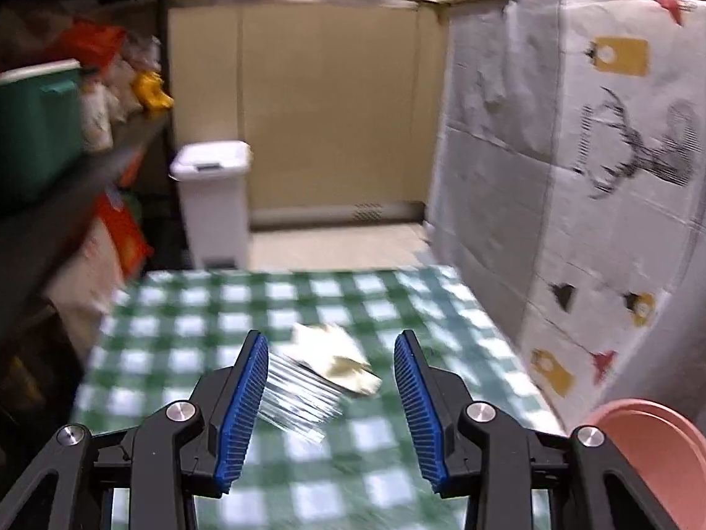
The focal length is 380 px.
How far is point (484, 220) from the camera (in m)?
0.894
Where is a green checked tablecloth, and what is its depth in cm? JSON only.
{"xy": [184, 336], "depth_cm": 40.7}
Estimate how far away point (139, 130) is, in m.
0.699
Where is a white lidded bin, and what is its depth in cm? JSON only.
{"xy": [212, 200], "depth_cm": 91.6}
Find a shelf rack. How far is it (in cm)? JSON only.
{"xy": [24, 237], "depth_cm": 28.8}
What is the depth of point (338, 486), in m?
0.262
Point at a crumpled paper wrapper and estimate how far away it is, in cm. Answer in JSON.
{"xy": [339, 358], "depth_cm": 36.7}
